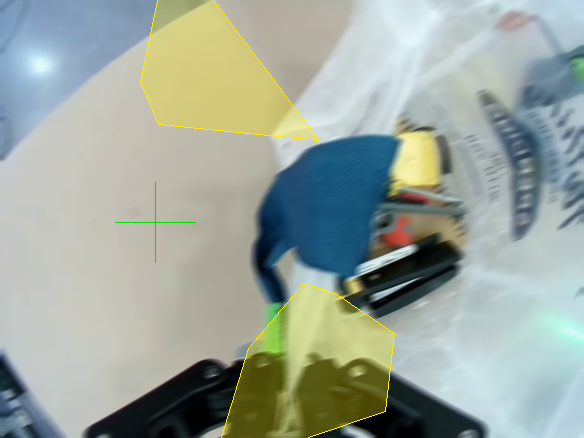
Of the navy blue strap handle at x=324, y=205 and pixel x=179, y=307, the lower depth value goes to the navy blue strap handle at x=324, y=205.
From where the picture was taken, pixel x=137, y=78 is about 35.3 centimeters away.
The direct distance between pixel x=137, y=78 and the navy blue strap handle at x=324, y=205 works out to 36.1 centimeters.
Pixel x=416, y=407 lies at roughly 8.0 centimeters from the camera.
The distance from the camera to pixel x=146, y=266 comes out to 37.2 centimeters.
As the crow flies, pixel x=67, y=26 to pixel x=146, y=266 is 154.4 centimeters.
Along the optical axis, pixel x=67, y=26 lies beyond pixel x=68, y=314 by 76.5 centimeters.
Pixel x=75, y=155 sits 35.6 centimeters from the camera.
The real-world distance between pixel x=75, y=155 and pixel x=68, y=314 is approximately 20.9 centimeters.
